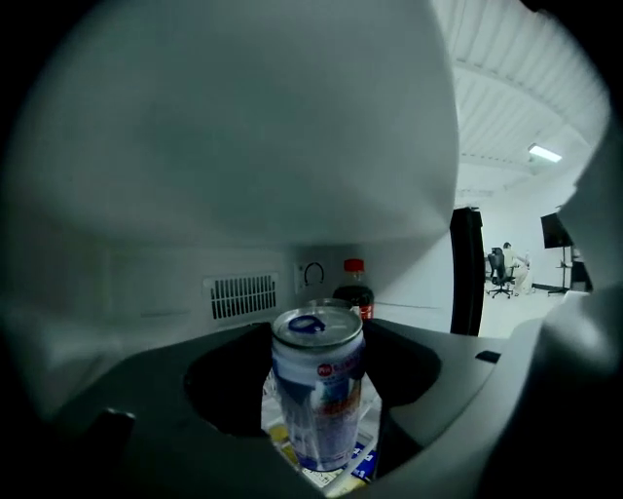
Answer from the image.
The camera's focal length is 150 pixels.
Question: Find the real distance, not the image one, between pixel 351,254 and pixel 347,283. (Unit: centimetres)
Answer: 5.6

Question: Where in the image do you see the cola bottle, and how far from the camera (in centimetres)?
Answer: 351,287, 20.2 cm

